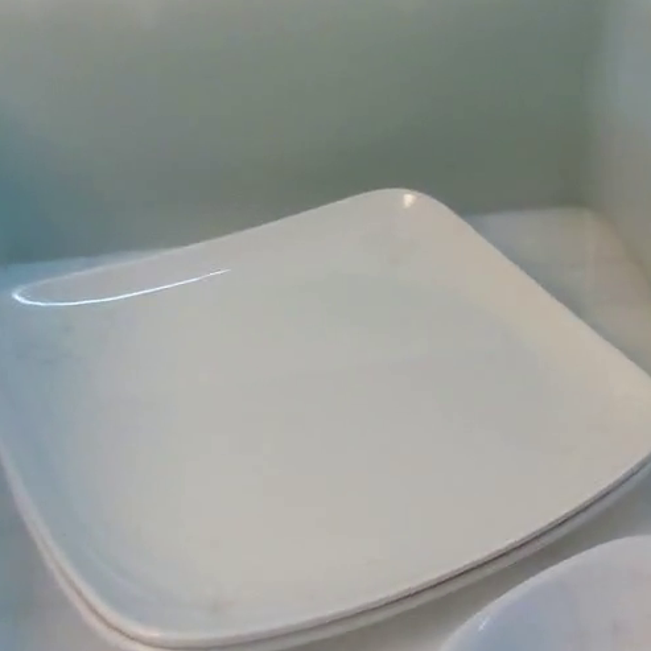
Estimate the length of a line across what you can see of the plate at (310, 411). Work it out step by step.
True size: about 24.8 cm
Edge pixels: (15, 497), (603, 340)
Size in pixels = sqrt((603 - 15)^2 + (497 - 340)^2) = 609 px
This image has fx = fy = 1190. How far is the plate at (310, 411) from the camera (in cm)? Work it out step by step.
Distance = focal length * true size / size in pixels = 1190 * 24.8 / 609 = 48.5 cm
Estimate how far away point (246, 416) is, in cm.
49.3
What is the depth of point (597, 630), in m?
0.38
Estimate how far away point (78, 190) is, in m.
0.59
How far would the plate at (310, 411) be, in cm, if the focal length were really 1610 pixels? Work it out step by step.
Distance = focal length * true size / size in pixels = 1610 * 24.8 / 609 = 65.6 cm
